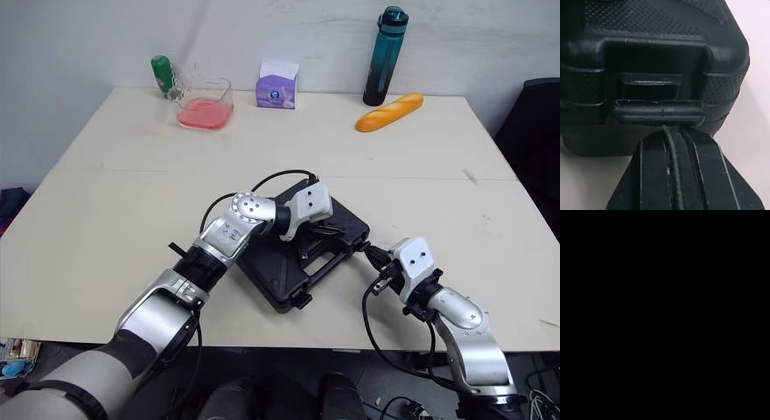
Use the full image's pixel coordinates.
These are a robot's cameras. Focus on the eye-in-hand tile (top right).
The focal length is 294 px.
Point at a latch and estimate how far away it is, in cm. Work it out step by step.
Position in the image: (659, 109)
Edges: (612, 112), (704, 114)
Apparent size = √((704 - 612)² + (114 - 112)²) = 92 px
Actual size ≈ 2.8 cm
Distance from the camera = focal length × actual size / apparent size = 294 × 2.8 / 92 = 8.9 cm
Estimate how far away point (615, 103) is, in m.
0.088
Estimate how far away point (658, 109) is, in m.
0.088
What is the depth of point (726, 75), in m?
0.093
